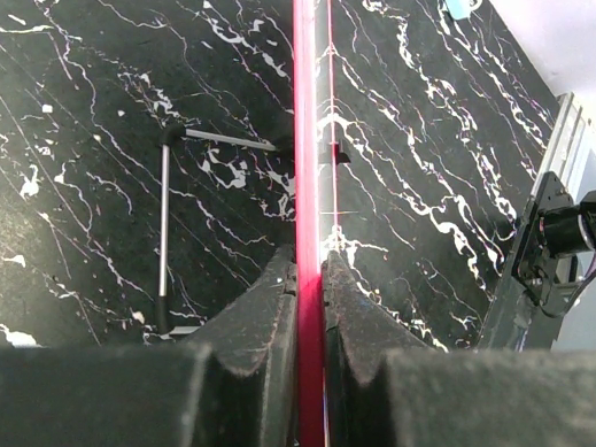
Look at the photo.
Counting only the direction the gripper points, the thin metal rod at (164, 228) is ahead of the jaw tips by 13 cm.
The side-to-side move that centers the gripper on the thin metal rod at (164, 228) is 11 cm to the left.
